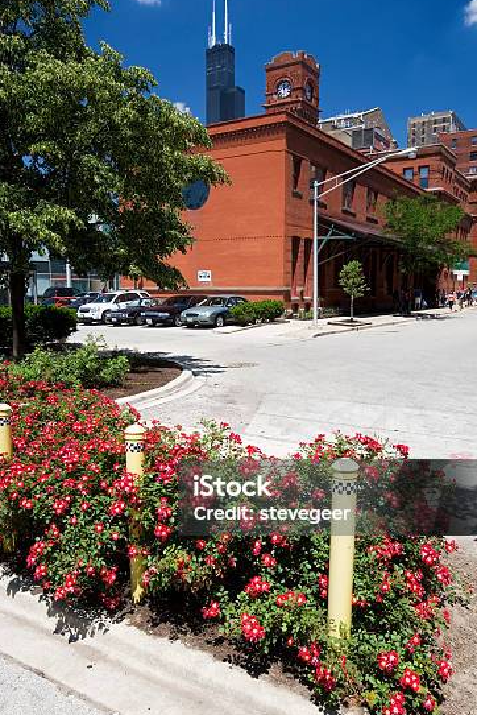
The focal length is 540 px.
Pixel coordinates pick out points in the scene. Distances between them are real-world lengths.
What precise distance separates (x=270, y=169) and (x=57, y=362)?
23.6 m

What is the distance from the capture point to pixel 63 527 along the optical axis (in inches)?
136

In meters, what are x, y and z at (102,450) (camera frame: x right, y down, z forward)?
(-0.91, 0.62, 3.58)

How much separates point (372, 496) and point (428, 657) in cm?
85

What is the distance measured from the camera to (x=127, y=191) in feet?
35.0

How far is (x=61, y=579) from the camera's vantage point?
10.8 feet

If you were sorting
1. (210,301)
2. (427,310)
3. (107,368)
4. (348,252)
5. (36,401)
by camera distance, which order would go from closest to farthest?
(36,401), (107,368), (210,301), (348,252), (427,310)

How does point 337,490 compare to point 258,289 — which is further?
point 258,289

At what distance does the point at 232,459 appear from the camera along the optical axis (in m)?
3.28

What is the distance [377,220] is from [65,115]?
36.6 m

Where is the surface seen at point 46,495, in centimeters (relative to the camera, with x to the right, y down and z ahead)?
(-125, 90, 349)

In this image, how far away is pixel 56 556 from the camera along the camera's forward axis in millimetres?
3346

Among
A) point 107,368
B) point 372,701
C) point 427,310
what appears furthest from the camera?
point 427,310

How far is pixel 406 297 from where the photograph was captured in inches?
1595

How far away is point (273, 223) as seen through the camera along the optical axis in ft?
96.9

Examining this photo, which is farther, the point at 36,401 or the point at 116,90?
the point at 116,90

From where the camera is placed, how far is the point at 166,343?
19856 mm

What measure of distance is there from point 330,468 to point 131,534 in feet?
4.23

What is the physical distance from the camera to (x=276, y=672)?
2893 mm

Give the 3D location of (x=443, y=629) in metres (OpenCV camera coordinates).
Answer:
(1.25, 1.66, 3.25)

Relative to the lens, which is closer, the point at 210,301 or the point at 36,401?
the point at 36,401

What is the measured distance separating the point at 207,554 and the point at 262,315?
25.0m

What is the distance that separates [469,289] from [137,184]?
6084 centimetres
